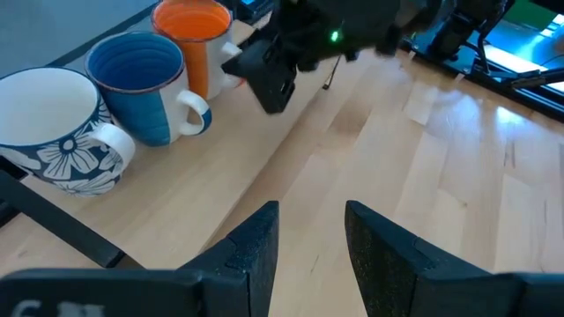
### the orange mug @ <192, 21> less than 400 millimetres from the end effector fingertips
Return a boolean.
true

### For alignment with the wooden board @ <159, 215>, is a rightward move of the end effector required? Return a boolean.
false

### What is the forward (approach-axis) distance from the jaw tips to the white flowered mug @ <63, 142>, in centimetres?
11 centimetres

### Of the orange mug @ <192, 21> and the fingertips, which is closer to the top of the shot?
the orange mug @ <192, 21>

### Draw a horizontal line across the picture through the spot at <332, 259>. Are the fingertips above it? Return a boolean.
true

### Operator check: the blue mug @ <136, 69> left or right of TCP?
left

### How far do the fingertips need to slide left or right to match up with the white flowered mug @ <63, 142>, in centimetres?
left: 18 centimetres

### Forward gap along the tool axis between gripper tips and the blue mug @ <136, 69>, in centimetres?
22 centimetres

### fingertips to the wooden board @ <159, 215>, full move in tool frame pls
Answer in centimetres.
left: 14 centimetres, down: 10 centimetres, forward: 16 centimetres

